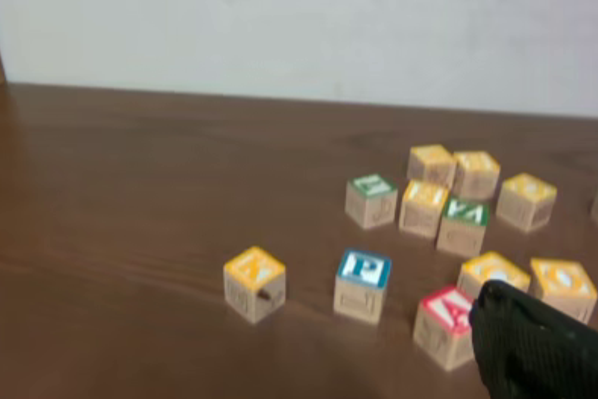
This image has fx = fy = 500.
Would a right-to-left scan of this photo reach the yellow block at (255, 266) before the cube at (443, 331)?
1) no
2) yes
-> 1)
If the cube at (443, 331) and the yellow block at (255, 266) were accidentally swapped, on which side of the yellow block at (255, 266) would the cube at (443, 331) then be, left or right?
1) left
2) right
-> 1)
With y measured upward from the image's bottom edge, is the y of the cube at (443, 331) less than the y of the yellow block at (255, 266)?
1) no
2) yes
-> 2)
